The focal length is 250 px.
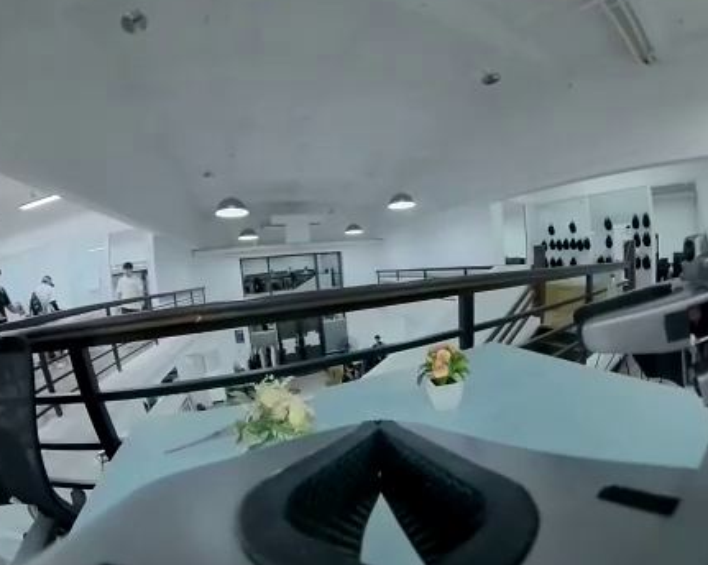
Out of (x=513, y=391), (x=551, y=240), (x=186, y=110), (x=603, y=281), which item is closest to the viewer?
(x=513, y=391)

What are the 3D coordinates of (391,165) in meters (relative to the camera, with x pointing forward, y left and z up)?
(4.898, -0.759, 2.468)

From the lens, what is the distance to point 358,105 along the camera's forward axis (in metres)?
3.158

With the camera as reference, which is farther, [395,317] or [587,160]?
[395,317]

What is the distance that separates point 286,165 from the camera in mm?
4512

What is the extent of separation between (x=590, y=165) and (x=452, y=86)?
6.767 ft

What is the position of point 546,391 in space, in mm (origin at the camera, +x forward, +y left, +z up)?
(468, -463, -264)

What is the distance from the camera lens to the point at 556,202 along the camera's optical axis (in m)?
4.181

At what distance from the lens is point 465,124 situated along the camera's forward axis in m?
3.453

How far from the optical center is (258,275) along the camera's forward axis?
6.470 meters

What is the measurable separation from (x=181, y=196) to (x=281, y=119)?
8.330 ft

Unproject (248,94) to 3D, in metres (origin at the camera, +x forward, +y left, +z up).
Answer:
(2.636, 1.354, 2.371)

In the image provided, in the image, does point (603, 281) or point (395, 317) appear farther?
point (395, 317)

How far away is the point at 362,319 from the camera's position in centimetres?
769.9

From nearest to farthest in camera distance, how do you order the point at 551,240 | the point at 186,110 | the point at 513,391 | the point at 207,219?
1. the point at 513,391
2. the point at 186,110
3. the point at 551,240
4. the point at 207,219

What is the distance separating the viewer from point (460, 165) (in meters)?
4.132

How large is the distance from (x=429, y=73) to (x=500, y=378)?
3.509m

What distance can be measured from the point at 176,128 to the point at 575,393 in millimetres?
4511

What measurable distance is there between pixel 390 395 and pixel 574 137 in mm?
3844

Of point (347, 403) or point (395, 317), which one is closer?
point (347, 403)

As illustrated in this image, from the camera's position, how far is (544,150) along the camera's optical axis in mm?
2679

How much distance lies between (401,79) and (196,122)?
2775mm

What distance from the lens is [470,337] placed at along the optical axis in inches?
38.12
